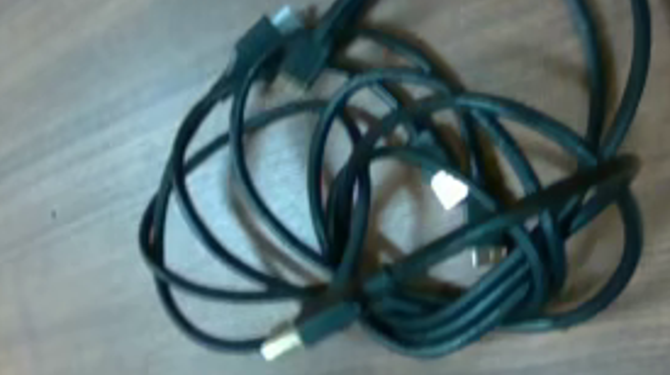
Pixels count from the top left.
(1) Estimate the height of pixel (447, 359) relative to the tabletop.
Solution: 0.0 cm
